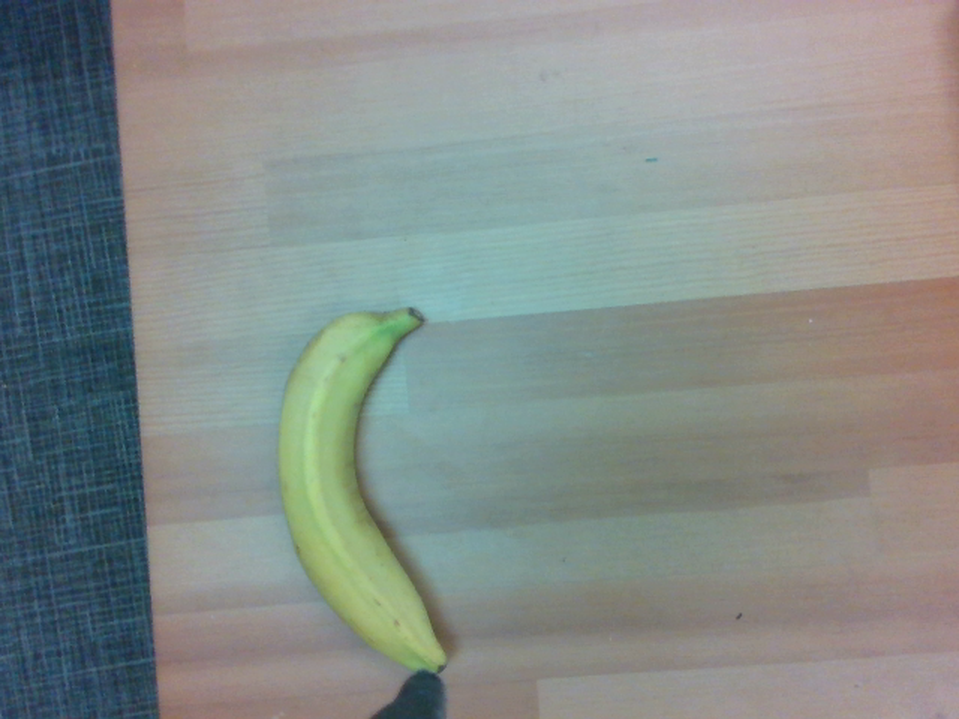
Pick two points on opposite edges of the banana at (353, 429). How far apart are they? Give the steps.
Physical span ~ 14.4 cm
Edges: (346, 315), (367, 643)
Span in the image = sqrt((367 - 346)**2 + (643 - 315)**2) = 329 px
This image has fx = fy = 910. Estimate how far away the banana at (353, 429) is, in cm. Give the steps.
Depth = focal length * physical span / span in the image = 910 * 14.4 / 329 = 39.8 cm
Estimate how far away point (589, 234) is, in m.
0.423
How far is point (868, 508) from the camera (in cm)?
40.9
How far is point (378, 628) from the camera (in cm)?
39.2
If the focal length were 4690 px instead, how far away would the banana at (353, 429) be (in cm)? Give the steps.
Depth = focal length * physical span / span in the image = 4690 * 14.4 / 329 = 205.3 cm
